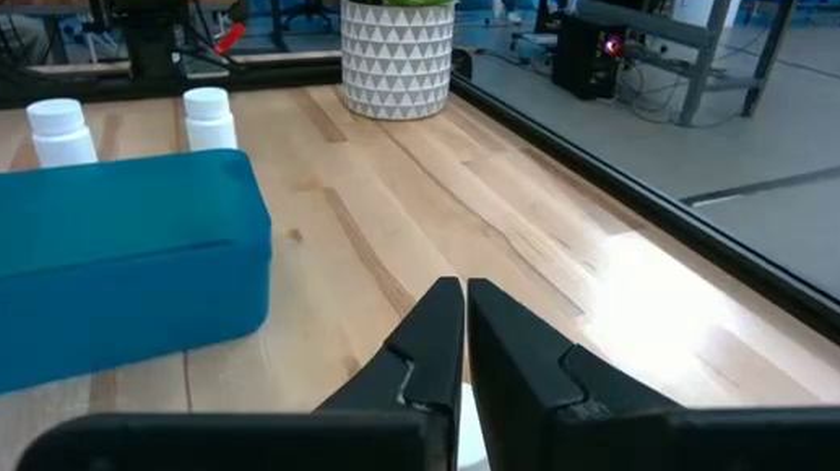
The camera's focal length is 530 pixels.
**Which appears later when sweeping across the photo from right to left, the cap at column 205, row 99 or the bottle at column 64, row 145?**
the bottle

**Suppose the picture is reflected across a vertical line. Would the cap at column 205, row 99 then sit to the left or right of the bottle at column 64, row 145?**
left

**Where would you grab the teal basket at column 90, row 267, its left or right side, to pull it out toward the nearest side edge of the image?**
left

